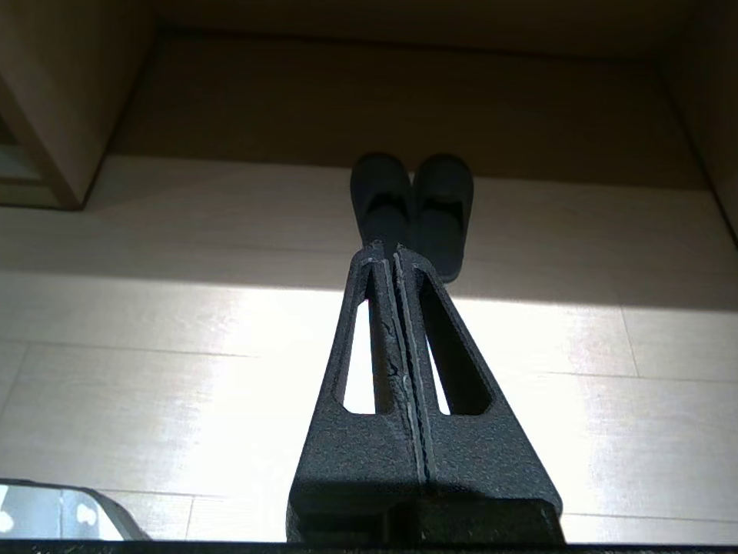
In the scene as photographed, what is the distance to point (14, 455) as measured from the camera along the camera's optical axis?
0.638 m

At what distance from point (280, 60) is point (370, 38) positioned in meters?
0.208

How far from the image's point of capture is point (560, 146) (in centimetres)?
100.9

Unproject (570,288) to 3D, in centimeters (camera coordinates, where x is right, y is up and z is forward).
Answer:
(33.5, -1.8, 83.9)

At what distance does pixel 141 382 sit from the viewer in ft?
2.305

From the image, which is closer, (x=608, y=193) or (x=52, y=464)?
(x=52, y=464)

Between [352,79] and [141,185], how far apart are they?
49.4 cm

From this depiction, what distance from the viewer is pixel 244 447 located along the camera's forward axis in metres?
0.668

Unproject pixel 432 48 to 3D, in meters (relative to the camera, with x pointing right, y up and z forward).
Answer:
(0.143, 0.524, 1.142)

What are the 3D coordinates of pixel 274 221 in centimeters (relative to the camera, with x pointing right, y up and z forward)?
(-16.7, 9.7, 86.5)

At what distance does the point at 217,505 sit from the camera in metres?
0.629

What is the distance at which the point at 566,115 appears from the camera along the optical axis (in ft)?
3.463

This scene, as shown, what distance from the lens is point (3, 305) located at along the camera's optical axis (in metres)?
0.744

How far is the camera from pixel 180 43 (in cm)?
109.2

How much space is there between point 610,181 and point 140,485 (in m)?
0.949

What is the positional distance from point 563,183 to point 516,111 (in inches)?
8.06

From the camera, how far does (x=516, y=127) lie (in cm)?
102.9

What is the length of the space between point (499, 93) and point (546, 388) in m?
0.654

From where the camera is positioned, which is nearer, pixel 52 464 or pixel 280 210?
pixel 52 464

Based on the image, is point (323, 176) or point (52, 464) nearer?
point (52, 464)

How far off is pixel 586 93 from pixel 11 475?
4.069 ft
